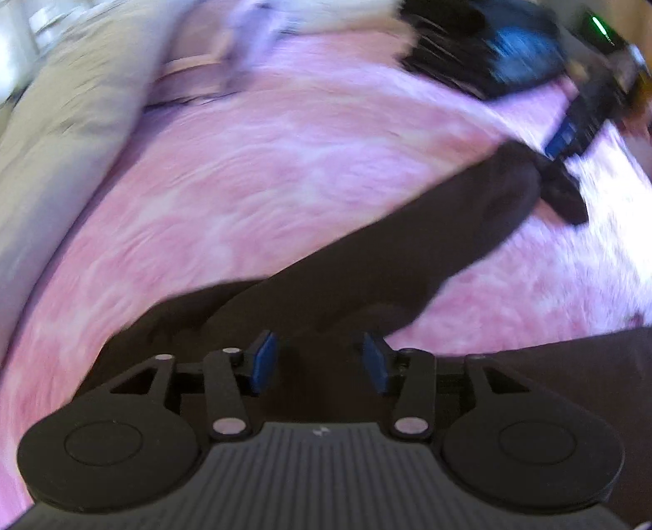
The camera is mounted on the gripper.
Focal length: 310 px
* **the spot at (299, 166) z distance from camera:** 33.8 centimeters
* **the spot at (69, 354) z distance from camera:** 23.1 centimeters
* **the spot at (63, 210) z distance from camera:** 29.3 centimeters
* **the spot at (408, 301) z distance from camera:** 21.4 centimeters
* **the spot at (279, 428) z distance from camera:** 6.1 centimeters
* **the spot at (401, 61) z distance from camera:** 47.6 centimeters
